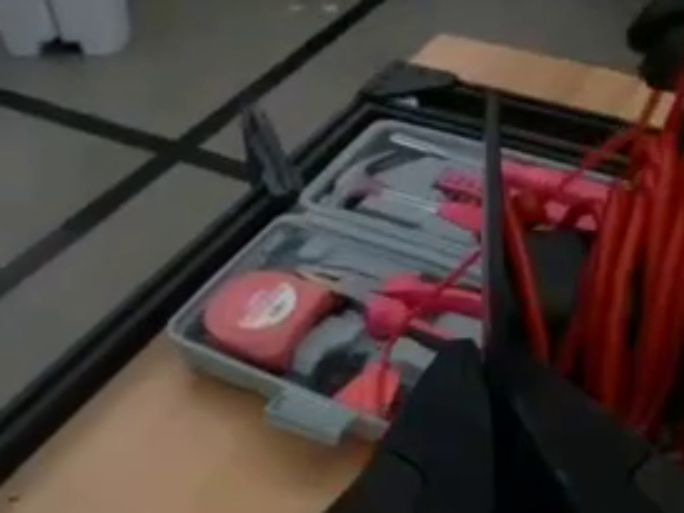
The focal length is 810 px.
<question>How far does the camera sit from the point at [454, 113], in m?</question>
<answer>0.609</answer>
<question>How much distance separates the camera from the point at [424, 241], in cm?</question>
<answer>48.9</answer>
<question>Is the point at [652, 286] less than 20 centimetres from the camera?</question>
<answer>yes</answer>
